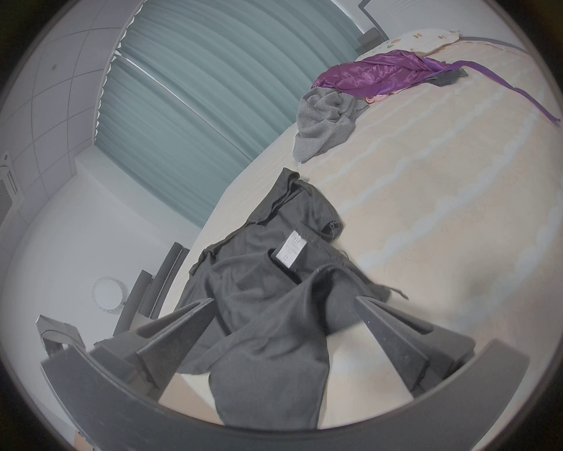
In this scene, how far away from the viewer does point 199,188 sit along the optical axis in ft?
6.449

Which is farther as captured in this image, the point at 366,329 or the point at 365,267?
the point at 365,267

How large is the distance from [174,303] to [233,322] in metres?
0.547

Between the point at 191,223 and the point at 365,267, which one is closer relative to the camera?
the point at 365,267

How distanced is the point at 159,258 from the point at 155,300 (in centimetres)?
61.6

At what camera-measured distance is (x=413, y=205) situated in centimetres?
11.4

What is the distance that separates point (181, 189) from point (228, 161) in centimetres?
93.9

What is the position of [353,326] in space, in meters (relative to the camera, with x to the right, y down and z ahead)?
(0.056, 0.078, 0.098)

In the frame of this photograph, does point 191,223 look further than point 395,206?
Yes

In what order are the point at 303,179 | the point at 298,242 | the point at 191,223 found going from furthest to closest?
the point at 191,223
the point at 303,179
the point at 298,242

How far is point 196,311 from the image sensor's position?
0.070 meters

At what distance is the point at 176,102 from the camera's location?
1.143 metres

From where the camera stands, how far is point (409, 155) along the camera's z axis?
14.1 cm

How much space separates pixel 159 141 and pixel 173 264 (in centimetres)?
169.9

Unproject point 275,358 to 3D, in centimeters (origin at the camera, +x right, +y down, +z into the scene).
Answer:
(-0.5, 11.9, 10.9)

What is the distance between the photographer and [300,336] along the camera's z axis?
0.111 m

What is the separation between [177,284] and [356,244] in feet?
2.794

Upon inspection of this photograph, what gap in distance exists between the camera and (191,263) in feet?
2.160

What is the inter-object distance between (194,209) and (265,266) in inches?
98.70

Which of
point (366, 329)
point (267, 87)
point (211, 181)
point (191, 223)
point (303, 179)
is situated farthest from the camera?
point (191, 223)

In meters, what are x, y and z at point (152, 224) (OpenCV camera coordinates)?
(-1.971, -0.018, 1.901)

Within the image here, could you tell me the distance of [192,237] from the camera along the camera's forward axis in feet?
7.677

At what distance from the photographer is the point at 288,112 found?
125.8 cm
